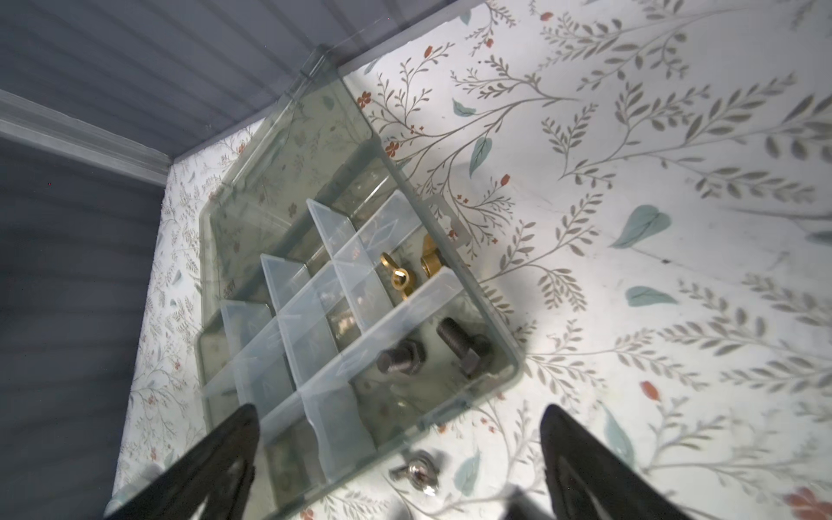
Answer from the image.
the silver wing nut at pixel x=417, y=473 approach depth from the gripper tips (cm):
6.5
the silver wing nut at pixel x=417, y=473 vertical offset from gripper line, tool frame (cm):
14.6 down
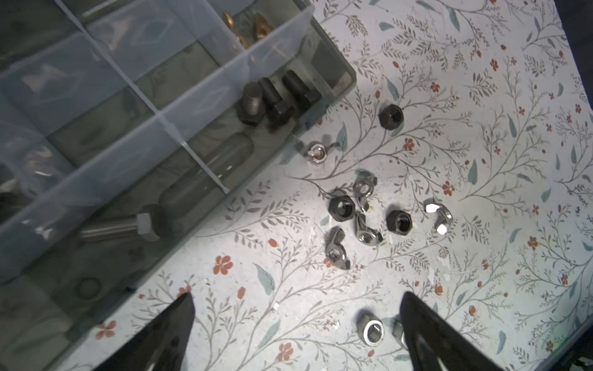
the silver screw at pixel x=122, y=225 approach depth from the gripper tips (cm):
6.1
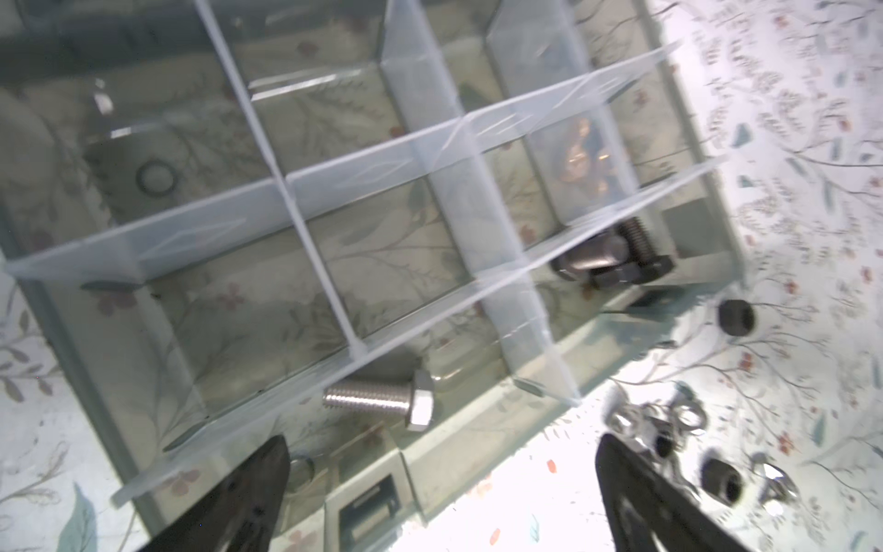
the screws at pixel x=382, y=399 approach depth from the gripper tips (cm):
4.1
